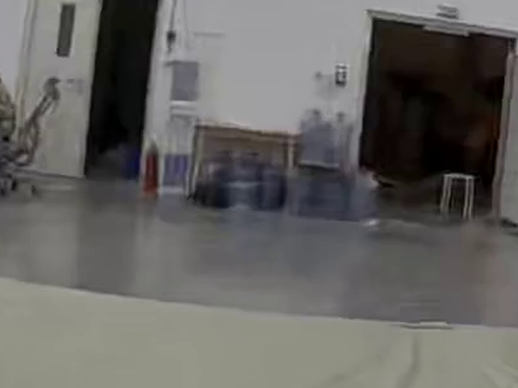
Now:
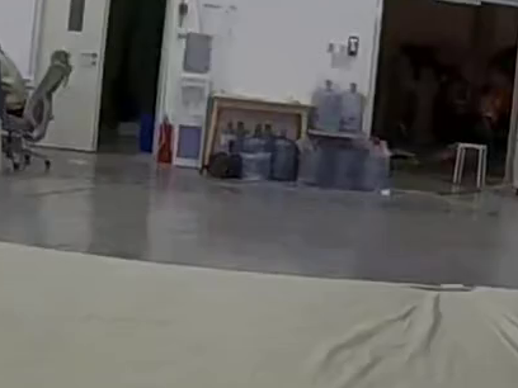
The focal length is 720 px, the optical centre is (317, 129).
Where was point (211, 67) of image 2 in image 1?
[199, 95]
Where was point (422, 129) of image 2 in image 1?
[409, 159]
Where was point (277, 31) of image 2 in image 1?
[265, 59]
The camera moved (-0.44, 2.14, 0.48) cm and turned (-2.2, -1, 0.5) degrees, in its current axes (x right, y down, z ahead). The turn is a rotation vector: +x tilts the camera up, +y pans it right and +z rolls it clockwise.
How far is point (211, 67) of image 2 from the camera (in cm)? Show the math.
Same point in image 1: (199, 95)
Lens distortion: small
With the camera's turn undone = (199, 95) rotated by (2.2, 1, -0.5) degrees = (211, 68)
Parallax in y = 68 - 67 = 1 px, too small to triangulate
Estimated depth ≈ 715.6 cm
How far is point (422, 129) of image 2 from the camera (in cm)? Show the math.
Same point in image 1: (409, 159)
Lens distortion: small
With the camera's turn undone = (409, 159) rotated by (2.2, 1, -0.5) degrees = (422, 131)
Parallax in y = 131 - 129 = 2 px, too small to triangulate
Estimated depth ≈ 797.5 cm
